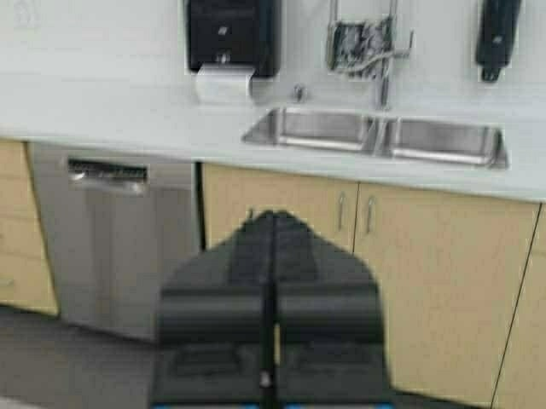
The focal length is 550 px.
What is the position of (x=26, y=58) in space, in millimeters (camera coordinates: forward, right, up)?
(2080, -1012, 513)

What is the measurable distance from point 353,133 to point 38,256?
3.560ft

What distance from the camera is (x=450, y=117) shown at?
1678 millimetres

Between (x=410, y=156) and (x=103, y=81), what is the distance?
1.140m

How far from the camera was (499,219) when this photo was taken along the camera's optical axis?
1.271 meters

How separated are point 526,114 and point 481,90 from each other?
156 millimetres

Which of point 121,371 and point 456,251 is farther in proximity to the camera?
point 121,371

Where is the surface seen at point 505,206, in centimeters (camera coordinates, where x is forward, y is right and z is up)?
(125.5, 48.9, -3.3)

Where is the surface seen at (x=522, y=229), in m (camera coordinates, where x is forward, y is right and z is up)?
(1.264, 0.532, -0.087)

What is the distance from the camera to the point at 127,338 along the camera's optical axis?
1.863 m

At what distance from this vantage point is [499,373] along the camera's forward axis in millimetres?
1444

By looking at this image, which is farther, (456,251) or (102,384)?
(102,384)

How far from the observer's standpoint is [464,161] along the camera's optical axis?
64.48 inches

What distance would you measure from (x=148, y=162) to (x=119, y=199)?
0.169 m

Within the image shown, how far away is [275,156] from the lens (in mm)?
1366

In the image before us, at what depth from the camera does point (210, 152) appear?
1402mm

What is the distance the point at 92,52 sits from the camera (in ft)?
6.506

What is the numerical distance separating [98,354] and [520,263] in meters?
1.332

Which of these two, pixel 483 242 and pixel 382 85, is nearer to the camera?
pixel 483 242

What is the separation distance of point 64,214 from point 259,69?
73.7cm

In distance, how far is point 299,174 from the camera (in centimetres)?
136.1
